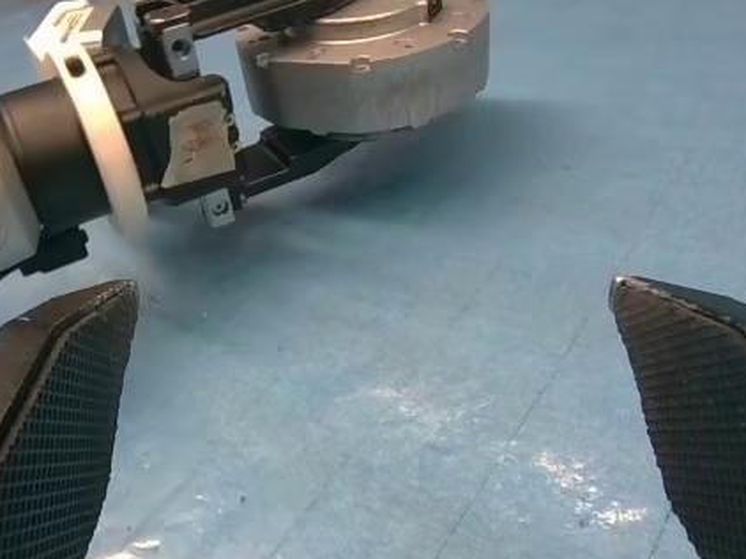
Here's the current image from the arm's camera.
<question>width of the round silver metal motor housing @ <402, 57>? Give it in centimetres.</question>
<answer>Approx. 4.9 centimetres</answer>
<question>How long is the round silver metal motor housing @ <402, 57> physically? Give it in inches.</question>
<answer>Approx. 3.6 inches</answer>
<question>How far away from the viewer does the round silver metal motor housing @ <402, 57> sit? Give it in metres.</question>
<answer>Approx. 0.236 metres</answer>
